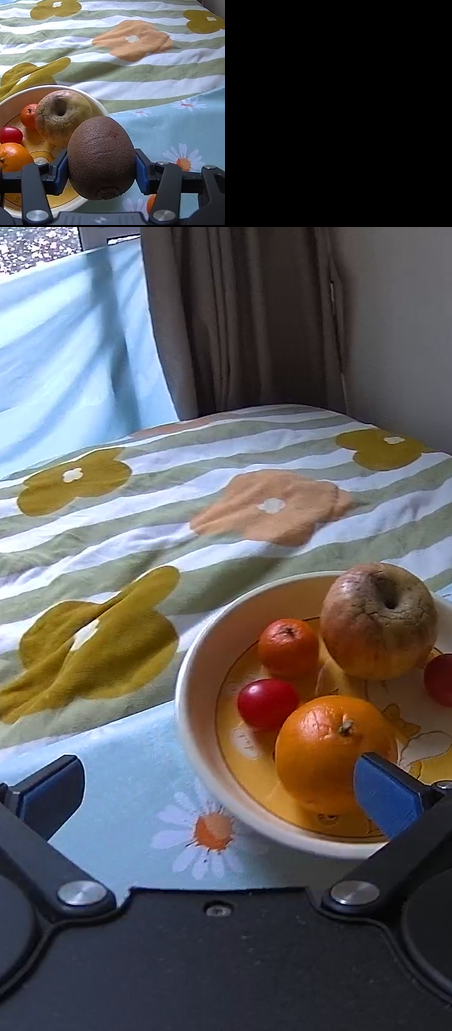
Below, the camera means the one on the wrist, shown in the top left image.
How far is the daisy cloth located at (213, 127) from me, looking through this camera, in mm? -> It's roughly 293 mm from the lens.
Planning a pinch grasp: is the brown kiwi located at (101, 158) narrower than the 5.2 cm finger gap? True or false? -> true
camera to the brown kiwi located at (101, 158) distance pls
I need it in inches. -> It's 4.5 in away.
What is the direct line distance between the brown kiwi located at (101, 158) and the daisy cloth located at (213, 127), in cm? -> roughly 24.6 cm
